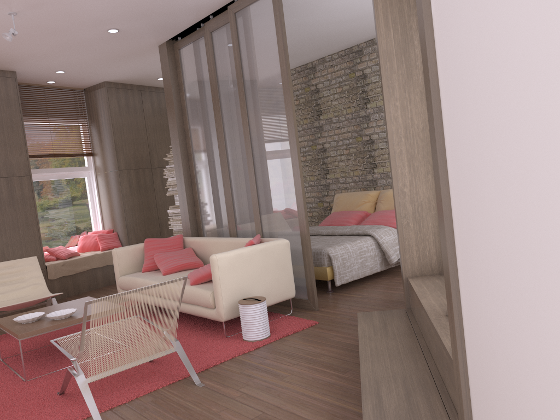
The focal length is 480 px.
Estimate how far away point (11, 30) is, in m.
4.649
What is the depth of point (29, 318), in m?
4.092
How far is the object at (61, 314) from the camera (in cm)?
409.7
